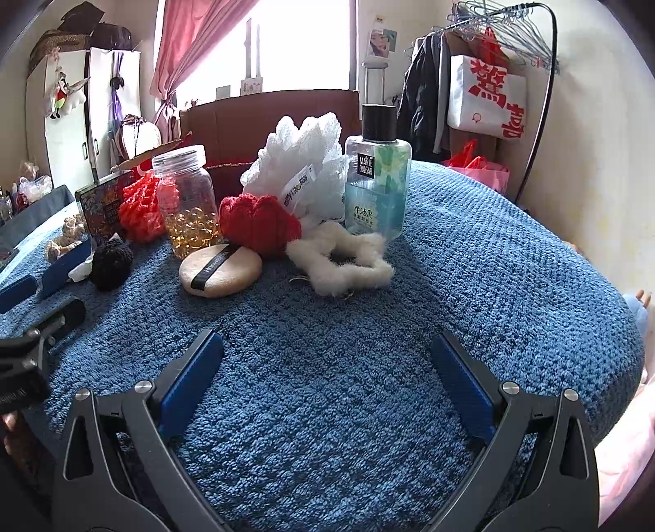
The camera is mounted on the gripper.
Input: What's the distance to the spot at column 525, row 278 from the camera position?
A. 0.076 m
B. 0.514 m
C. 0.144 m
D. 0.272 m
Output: C. 0.144 m
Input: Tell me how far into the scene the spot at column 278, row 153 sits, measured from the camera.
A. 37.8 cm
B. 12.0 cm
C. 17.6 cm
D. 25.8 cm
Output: C. 17.6 cm
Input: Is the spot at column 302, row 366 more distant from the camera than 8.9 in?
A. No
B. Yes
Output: A. No
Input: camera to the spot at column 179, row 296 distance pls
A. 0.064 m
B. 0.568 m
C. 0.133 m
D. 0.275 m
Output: C. 0.133 m
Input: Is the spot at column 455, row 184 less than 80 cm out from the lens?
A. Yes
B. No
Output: A. Yes
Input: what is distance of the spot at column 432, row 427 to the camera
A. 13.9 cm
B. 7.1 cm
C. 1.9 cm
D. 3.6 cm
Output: B. 7.1 cm
